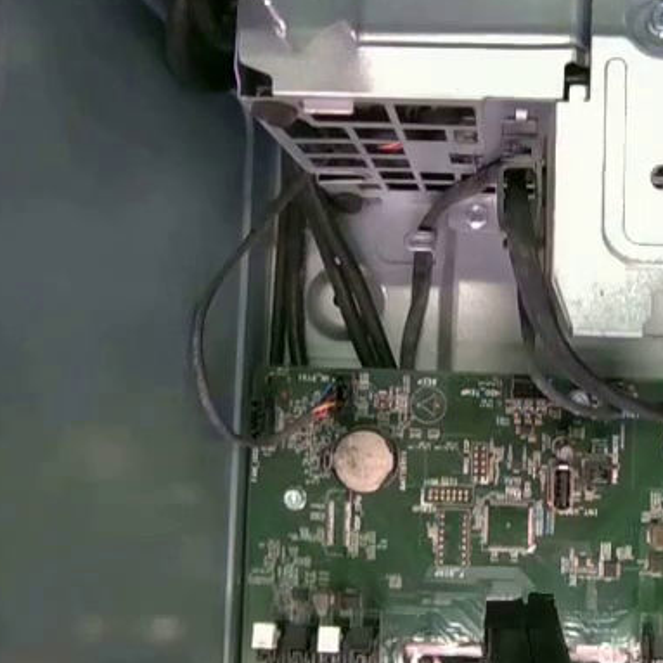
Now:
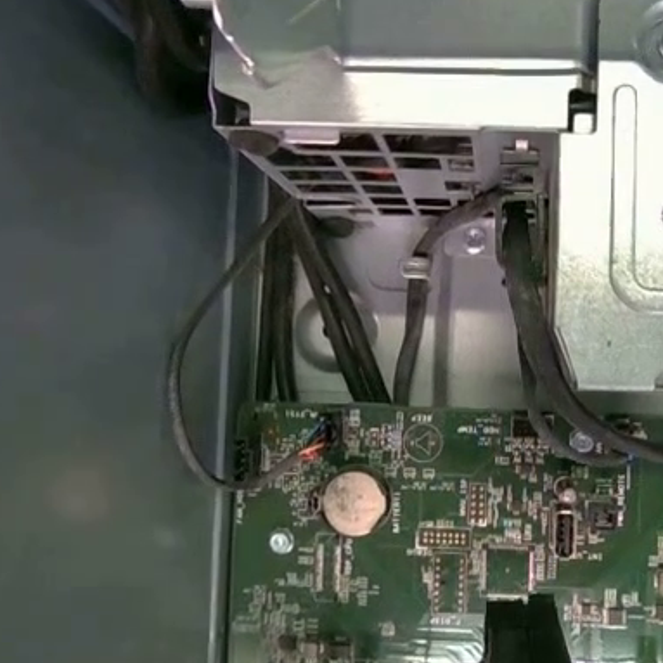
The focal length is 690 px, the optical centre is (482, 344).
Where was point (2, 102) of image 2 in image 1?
[53, 69]
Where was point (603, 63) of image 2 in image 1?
[595, 38]
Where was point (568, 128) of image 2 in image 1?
[564, 98]
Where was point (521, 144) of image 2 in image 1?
[521, 114]
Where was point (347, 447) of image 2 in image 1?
[356, 409]
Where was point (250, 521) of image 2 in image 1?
[264, 480]
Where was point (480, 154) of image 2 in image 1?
[483, 125]
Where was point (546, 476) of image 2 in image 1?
[544, 437]
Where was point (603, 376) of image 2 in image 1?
[596, 323]
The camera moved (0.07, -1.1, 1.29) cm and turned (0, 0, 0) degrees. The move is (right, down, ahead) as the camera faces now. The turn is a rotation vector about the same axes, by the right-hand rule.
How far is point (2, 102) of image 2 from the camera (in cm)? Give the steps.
In image 1: (53, 69)
Lens distortion: too large to triangulate
Estimated depth ≈ 11.8 cm
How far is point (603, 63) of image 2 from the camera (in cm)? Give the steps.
In image 1: (595, 38)
Lens distortion: small
With the camera's turn undone = (595, 38) rotated by (0, 0, 0) degrees = (595, 38)
Parallax in y = 38 - 63 = -25 px
Pixels from centre = 38 - 344 = -306 px
Depth = (focal length * move down - pixels from centre * move ahead) / parallax = (690 * (-1.1) - (-306) * 1.29) / (-25) = (-759 - (-394.74)) / (-25) = -364.26 / (-25) = 14.6 cm
